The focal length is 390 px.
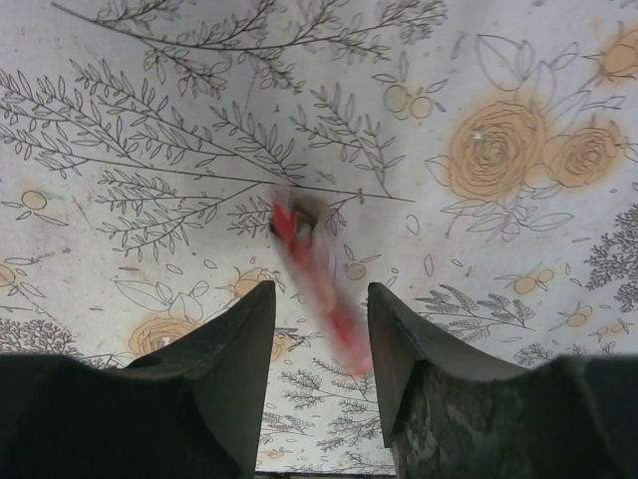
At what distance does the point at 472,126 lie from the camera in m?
0.150

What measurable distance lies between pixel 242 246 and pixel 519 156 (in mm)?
121

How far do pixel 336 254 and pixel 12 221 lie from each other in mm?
129

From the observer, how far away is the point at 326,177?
0.154 metres

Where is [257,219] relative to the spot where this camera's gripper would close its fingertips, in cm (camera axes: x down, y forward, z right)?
(-2.9, 1.1, -2.6)

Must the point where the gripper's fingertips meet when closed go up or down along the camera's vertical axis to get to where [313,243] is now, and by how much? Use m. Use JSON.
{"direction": "up", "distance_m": 0.019}

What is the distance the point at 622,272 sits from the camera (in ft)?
0.656

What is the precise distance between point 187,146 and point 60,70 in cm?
4.5

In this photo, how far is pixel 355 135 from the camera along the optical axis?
0.482 ft

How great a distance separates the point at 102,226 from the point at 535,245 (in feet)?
0.629

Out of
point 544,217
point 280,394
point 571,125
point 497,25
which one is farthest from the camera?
point 280,394

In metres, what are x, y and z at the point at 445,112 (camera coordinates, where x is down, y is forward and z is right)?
(-0.049, 0.146, 0.046)

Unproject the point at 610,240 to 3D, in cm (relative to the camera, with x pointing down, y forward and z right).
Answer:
(-0.1, 18.8, 14.0)

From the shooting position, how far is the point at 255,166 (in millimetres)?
149

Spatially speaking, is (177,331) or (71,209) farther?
(177,331)

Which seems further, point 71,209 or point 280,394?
point 280,394

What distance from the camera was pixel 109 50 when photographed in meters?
0.123

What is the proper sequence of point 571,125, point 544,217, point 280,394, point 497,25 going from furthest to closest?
point 280,394
point 544,217
point 571,125
point 497,25

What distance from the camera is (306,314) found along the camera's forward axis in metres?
0.190

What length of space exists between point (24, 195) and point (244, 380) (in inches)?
4.54

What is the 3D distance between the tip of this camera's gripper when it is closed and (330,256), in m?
0.028

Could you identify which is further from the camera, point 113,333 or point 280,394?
point 280,394

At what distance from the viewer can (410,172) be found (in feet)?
0.516

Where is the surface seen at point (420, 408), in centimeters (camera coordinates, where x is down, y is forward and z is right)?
(3.1, 7.3, 1.8)

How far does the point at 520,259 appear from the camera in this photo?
7.39 inches

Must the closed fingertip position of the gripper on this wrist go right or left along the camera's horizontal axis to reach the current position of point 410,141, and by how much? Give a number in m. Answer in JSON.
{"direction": "right", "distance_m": 0.035}
